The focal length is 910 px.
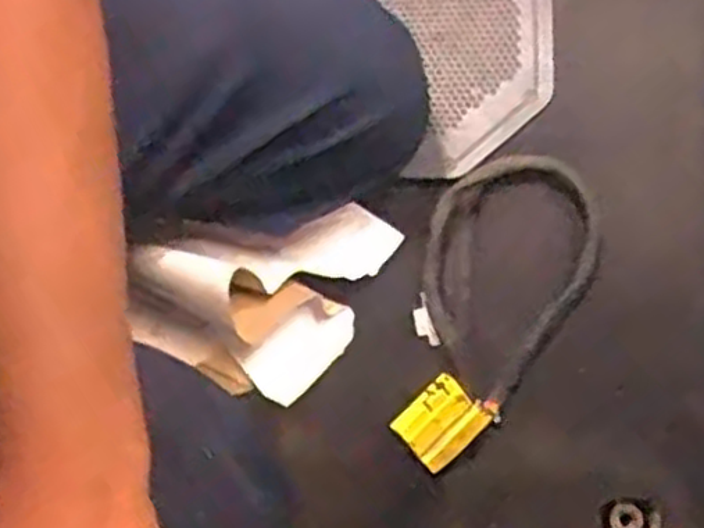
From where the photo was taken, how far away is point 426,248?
0.630 meters

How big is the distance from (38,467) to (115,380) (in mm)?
39

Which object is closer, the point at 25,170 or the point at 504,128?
the point at 25,170

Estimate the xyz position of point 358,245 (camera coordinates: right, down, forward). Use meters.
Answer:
(0.005, -0.013, 0.642)

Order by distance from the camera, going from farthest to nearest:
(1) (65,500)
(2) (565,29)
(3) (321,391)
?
(2) (565,29)
(3) (321,391)
(1) (65,500)

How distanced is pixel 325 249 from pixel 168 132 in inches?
6.12

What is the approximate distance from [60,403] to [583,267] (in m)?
0.396

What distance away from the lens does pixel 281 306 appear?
0.577 m

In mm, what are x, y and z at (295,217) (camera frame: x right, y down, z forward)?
(-35, -29, 563)

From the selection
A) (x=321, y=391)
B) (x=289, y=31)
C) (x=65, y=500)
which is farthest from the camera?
(x=321, y=391)

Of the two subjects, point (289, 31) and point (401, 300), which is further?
point (401, 300)

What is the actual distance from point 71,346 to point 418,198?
350mm

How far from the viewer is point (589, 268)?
24.11 inches

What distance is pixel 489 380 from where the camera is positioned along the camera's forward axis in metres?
0.610

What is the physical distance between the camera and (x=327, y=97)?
549mm

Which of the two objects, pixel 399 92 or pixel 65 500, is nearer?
pixel 65 500

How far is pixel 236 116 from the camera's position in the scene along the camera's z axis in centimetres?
53.5

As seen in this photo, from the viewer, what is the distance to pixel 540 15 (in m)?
0.670

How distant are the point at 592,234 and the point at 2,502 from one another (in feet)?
1.392

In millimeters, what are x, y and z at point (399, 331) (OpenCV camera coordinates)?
(33, 46, 626)

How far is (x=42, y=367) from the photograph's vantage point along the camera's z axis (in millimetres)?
320

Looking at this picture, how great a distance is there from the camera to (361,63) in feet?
1.817

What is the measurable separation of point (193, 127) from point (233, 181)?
0.137ft
